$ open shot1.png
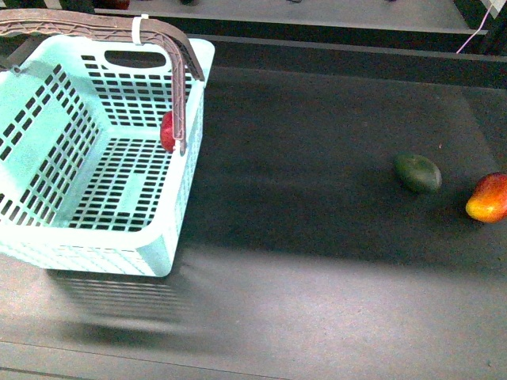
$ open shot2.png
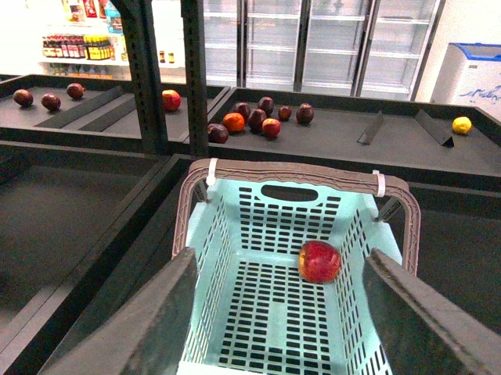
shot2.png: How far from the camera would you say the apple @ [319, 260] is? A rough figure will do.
That's 22 in.

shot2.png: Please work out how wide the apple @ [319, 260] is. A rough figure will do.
I'd put it at 3 in.

